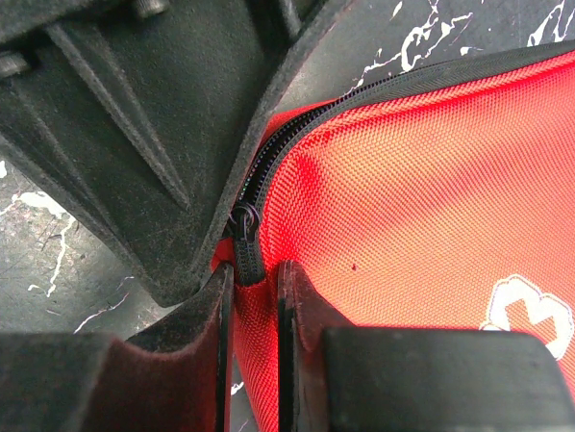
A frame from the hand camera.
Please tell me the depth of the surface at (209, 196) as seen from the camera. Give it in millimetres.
Estimated at 96 mm.
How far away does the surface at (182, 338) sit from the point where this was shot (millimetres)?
I'd say 72 mm.
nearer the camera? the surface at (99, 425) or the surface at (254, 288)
The surface at (99, 425) is nearer the lens.
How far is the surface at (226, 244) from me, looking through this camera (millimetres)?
134 mm from the camera.
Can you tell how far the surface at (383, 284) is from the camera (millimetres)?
About 162 mm from the camera.
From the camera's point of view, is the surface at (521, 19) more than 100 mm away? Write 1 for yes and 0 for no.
1
